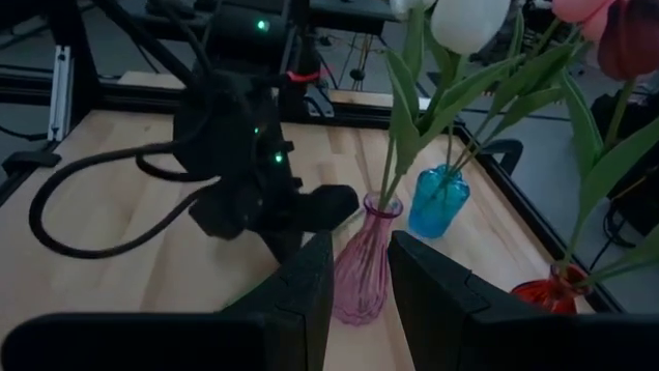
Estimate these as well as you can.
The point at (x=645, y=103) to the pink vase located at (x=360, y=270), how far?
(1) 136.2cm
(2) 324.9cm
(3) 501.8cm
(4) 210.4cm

2

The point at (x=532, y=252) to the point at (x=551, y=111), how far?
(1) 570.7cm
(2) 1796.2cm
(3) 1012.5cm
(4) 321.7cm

4

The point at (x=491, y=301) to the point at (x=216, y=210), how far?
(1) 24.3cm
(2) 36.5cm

1

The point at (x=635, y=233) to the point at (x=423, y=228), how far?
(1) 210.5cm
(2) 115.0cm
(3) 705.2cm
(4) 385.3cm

1

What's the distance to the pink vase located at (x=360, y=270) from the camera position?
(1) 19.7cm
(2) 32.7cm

2

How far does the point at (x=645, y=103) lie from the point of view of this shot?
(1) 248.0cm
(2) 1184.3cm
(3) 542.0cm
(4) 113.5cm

1

